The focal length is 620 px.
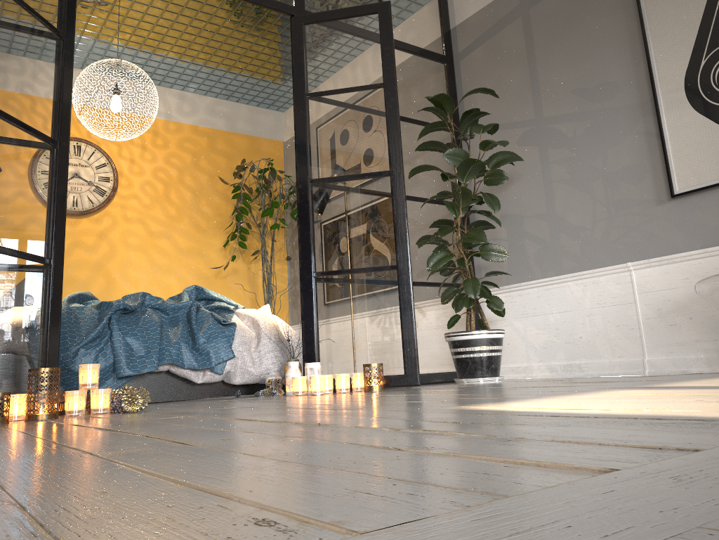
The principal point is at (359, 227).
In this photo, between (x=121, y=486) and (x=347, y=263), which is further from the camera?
(x=347, y=263)

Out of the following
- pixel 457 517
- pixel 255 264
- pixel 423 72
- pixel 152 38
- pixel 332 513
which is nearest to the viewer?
pixel 457 517

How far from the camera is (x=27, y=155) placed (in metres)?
2.68

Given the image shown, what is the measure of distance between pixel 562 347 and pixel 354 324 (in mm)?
1282

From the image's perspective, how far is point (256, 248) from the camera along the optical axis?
6409 mm

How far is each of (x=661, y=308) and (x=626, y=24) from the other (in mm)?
1609

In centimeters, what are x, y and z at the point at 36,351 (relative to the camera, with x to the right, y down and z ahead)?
(-136, 52, 261)

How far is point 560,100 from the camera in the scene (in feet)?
12.8

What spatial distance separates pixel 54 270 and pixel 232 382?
1.26 meters

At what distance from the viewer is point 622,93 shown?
3.54 metres

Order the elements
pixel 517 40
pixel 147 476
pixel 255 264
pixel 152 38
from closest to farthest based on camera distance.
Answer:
1. pixel 147 476
2. pixel 517 40
3. pixel 152 38
4. pixel 255 264

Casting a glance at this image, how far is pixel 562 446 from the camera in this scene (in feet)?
2.62

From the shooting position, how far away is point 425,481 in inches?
24.7

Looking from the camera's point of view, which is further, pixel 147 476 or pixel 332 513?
pixel 147 476

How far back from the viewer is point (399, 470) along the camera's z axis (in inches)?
28.2

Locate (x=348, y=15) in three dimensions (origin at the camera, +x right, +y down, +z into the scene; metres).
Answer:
(-0.07, -1.32, 3.86)

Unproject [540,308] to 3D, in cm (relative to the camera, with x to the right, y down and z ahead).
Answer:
(113, 50, 388)

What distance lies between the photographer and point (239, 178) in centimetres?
588

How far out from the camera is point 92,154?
221 inches

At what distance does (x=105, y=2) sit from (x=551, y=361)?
4.15m

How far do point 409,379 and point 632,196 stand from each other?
1591 mm

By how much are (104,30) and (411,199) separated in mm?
3019

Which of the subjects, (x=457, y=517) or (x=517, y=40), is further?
(x=517, y=40)
